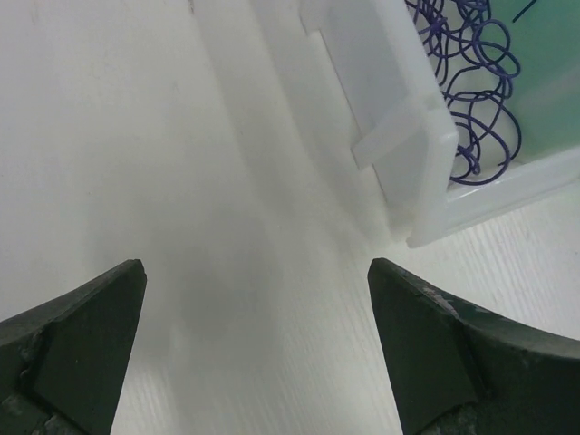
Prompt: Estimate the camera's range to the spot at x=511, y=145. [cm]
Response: about 25.3 cm

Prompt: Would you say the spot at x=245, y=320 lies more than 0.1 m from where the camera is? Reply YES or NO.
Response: YES

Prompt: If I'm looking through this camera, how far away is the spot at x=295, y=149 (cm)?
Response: about 23.0 cm

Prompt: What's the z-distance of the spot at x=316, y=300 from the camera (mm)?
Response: about 216 mm

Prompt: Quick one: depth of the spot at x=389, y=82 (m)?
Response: about 0.186 m

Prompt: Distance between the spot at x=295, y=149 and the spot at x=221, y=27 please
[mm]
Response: about 89 mm

